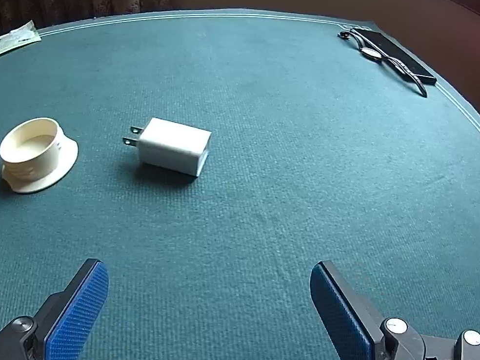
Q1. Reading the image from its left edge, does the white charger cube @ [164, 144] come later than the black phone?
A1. no

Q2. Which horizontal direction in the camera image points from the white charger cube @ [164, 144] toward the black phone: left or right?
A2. right

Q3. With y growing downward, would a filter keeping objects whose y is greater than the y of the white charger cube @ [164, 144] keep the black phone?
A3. no

